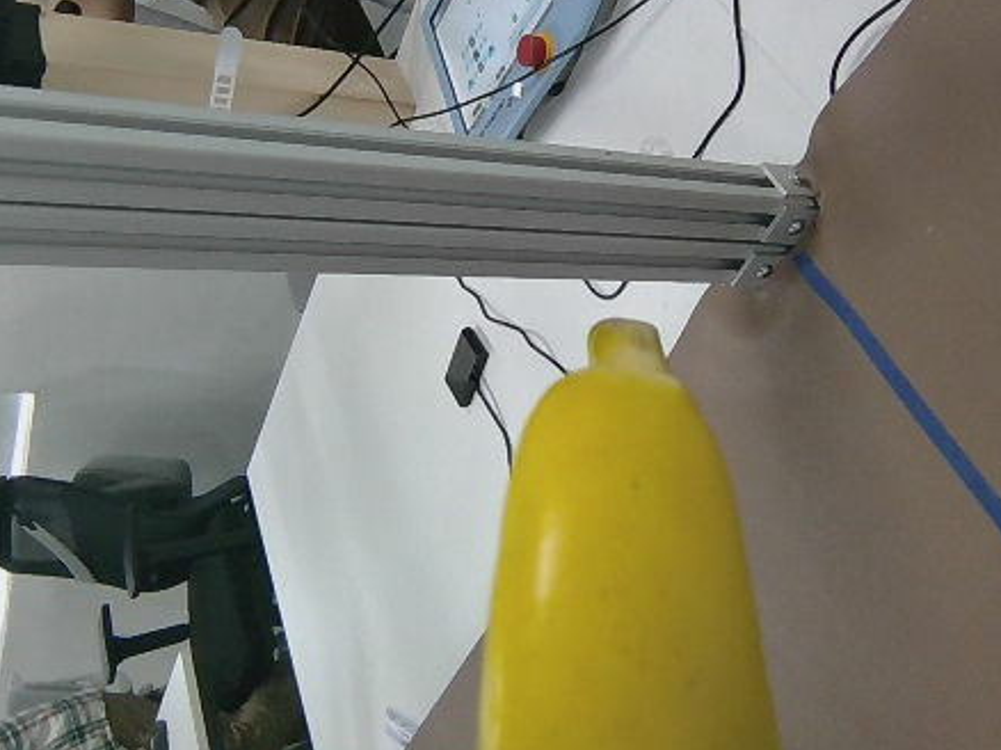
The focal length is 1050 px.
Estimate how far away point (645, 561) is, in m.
0.133
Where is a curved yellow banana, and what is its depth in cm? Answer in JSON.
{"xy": [627, 700], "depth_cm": 12.3}
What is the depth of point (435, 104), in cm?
119.3
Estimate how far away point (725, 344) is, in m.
0.625
